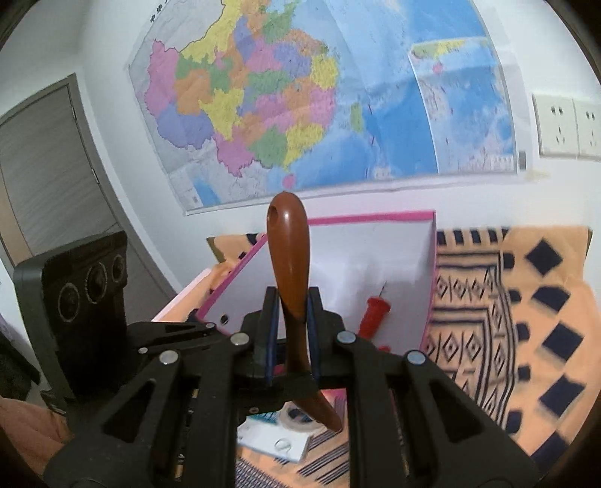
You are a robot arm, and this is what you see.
From where the picture was taken, the spot at x=172, y=277 is about 1.40 meters away.
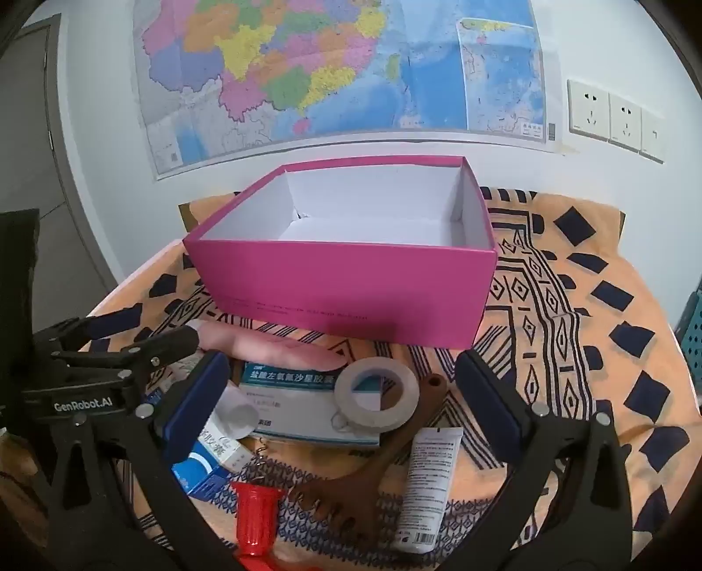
From where the picture was taken, the spot at x=528, y=384 is about 0.17 meters away.
